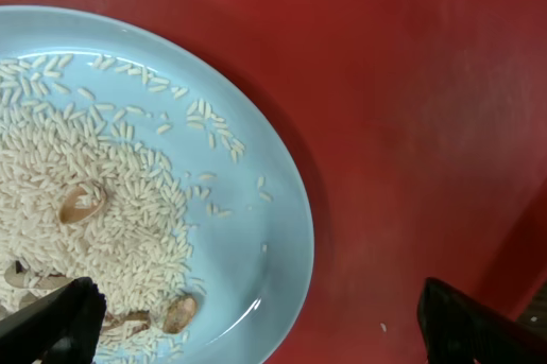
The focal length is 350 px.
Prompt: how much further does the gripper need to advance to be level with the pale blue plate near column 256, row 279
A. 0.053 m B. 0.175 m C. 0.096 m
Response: A. 0.053 m

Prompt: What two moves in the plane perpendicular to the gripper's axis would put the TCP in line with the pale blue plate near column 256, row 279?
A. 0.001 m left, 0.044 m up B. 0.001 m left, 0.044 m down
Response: B. 0.001 m left, 0.044 m down

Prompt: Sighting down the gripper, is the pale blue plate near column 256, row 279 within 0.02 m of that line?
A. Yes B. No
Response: B. No

